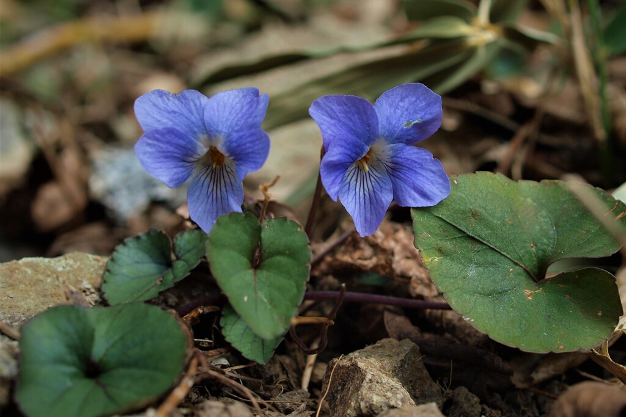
The estimated width of the purple violet flower at 380,152 is 1.9 centimetres.
For the green heart-shaped leaf at 260,269, the width is 1.7 centimetres.
The real-world distance between the twig at 378,300 and the green heart-shaped leaf at 260,269 is approximately 2.2 centimetres.
